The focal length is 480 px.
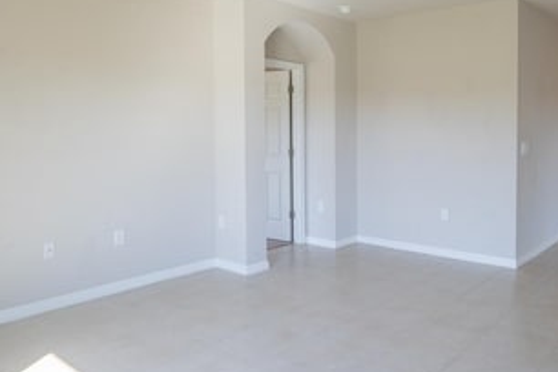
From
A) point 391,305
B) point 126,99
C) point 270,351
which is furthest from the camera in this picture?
point 126,99

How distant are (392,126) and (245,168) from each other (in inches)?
70.5

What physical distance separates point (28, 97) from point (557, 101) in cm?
519

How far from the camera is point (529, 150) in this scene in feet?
14.9

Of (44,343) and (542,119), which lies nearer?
(44,343)

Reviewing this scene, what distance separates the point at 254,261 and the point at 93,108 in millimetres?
1907

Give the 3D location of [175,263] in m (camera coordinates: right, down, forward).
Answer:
(-0.88, 0.70, 4.92)

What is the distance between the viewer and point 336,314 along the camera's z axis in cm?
367

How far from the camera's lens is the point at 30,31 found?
3.95 m

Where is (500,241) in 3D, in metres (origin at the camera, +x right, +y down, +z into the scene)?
(2.21, 0.57, 4.50)

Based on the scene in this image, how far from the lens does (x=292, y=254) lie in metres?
5.51

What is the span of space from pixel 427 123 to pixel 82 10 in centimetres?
329

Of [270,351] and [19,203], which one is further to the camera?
[19,203]

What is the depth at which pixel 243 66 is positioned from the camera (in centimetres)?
457

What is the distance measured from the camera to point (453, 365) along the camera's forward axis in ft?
8.98

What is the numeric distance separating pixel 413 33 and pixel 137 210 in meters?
3.25

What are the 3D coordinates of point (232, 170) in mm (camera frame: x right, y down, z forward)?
(-387, -163, 4845)

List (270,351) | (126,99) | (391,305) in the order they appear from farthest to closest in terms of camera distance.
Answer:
(126,99), (391,305), (270,351)

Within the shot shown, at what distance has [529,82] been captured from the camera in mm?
4416

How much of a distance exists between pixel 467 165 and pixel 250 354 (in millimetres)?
2872

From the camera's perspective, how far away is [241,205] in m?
4.76

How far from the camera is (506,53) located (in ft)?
13.9

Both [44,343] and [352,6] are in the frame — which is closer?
[44,343]
